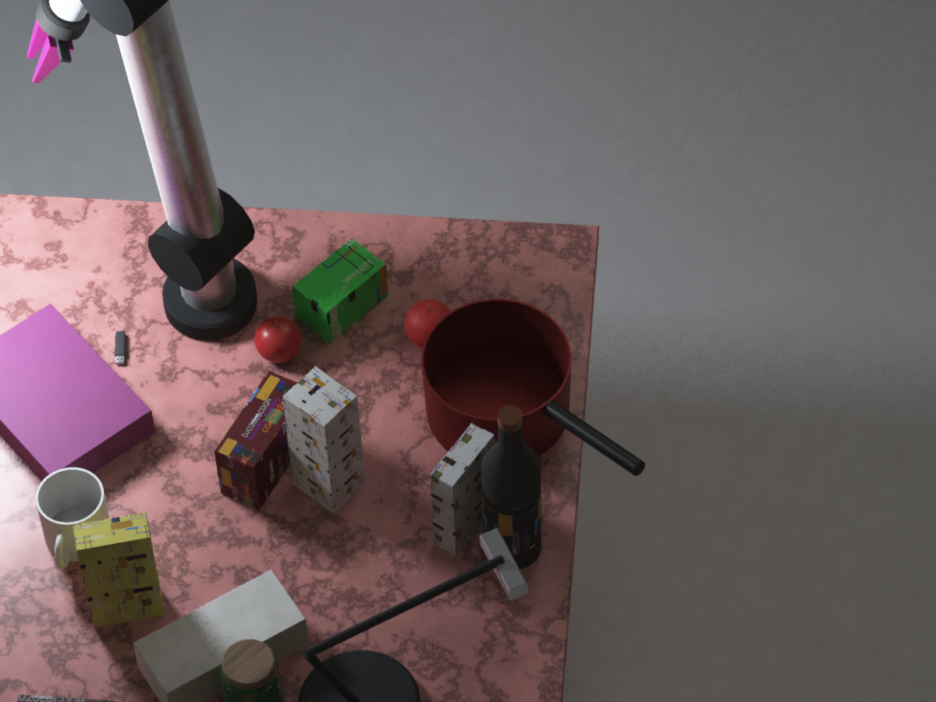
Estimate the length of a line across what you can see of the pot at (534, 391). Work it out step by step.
Real span ~ 18.6 cm
Edges: (528, 445), (545, 312)
Span in pixels = sqrt((545 - 528)**2 + (445 - 312)**2) = 134 px
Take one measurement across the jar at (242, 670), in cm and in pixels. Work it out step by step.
Real span ~ 7.1 cm
Edges: (221, 670), (278, 670)
Span in pixels = 278 - 221 = 57 px
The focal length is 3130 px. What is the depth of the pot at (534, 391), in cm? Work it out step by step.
Depth = focal length * real span / span in pixels = 3130 * 18.6 / 134 = 434.5 cm
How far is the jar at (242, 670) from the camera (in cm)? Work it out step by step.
Depth = focal length * real span / span in pixels = 3130 * 7.1 / 57 = 389.9 cm
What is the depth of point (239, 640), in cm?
396.3
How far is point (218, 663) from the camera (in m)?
3.944
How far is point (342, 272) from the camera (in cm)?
429.7
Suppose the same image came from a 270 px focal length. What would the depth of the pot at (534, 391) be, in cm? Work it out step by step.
Depth = focal length * real span / span in pixels = 270 * 18.6 / 134 = 37.5 cm
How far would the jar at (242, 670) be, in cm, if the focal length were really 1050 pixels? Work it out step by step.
Depth = focal length * real span / span in pixels = 1050 * 7.1 / 57 = 130.8 cm
